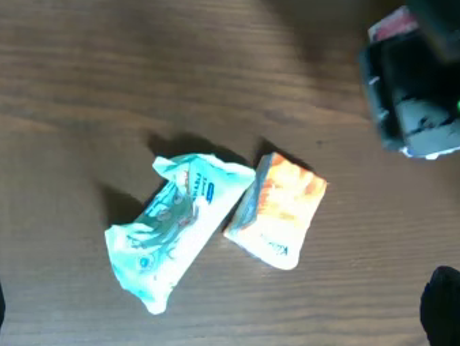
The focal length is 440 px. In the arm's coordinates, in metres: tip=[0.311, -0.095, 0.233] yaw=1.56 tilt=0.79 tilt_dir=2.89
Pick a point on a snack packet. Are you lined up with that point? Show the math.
Snack packet: pixel (157, 244)
Going straight down, the gripper lands at: (134, 277)
Gap right in the picture ~ 0.014 m
Gap up in the picture ~ 0.021 m
Picture right, in the arm's axes = (cos(yaw), sin(yaw)) = (cos(1.56), sin(1.56)) = (0.011, 1.000)
Picture up, in the arm's axes = (-sin(yaw), cos(yaw)) = (-1.000, 0.011)
Move = gap right * picture right + gap up * picture up = 0.014 * (0.011, 1.000) + 0.021 * (-1.000, 0.011) = (-0.021, 0.014) m
Target = tip + move = (0.311, -0.095) + (-0.021, 0.014) = (0.290, -0.081) m
Length of the move = sqrt((-0.021)**2 + 0.014**2) = 0.025 m
Lined up (within 0.02 m)? 0.025 >= 0.02, so no
